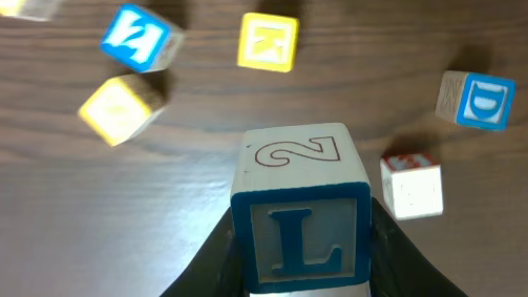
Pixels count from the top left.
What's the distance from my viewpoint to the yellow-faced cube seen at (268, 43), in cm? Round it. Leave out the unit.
19
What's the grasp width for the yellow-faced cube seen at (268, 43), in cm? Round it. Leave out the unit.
3
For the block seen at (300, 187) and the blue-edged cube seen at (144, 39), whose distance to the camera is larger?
blue-edged cube
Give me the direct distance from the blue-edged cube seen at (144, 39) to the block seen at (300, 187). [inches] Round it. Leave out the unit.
6
